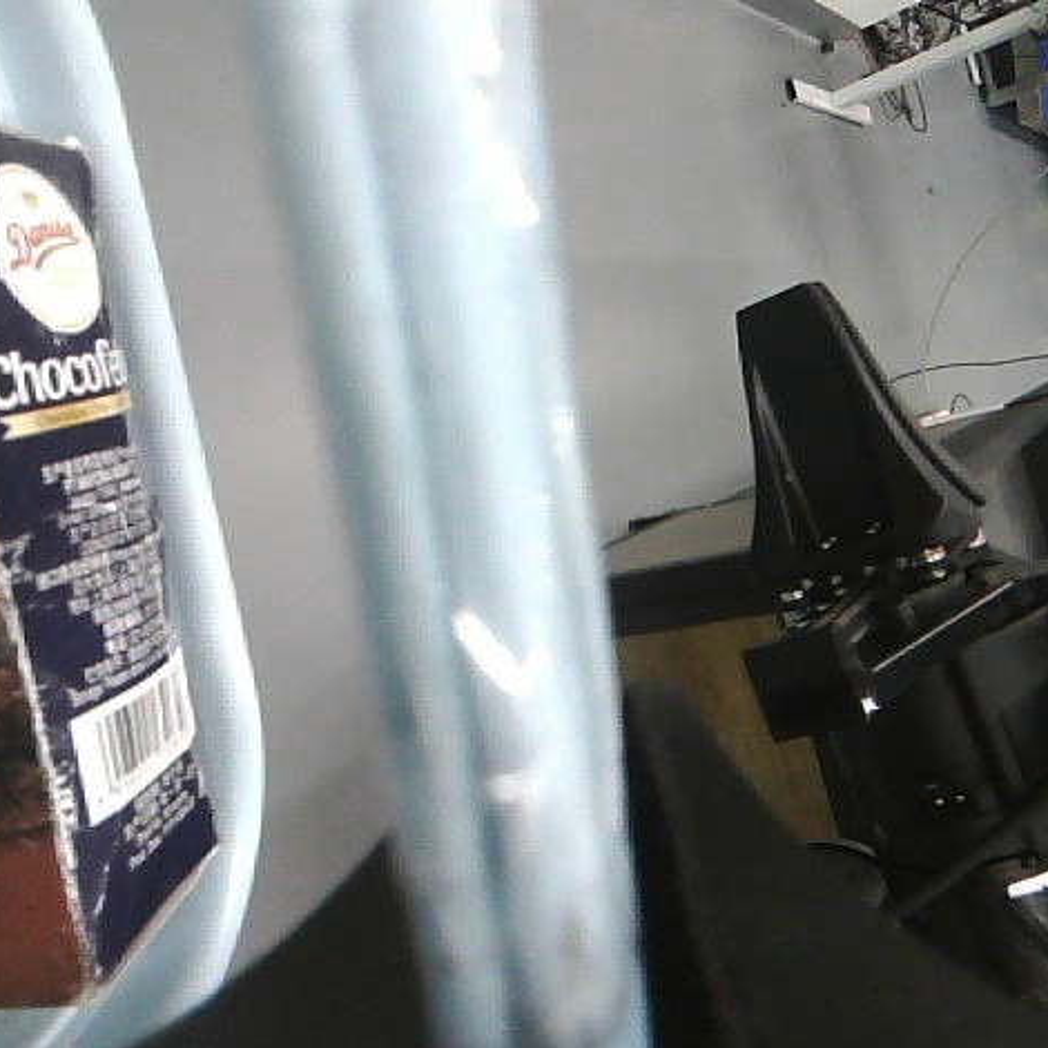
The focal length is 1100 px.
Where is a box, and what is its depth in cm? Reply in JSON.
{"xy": [45, 812], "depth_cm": 14.9}
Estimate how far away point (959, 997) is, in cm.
6.5
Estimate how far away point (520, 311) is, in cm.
6.3
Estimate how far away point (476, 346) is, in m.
0.062
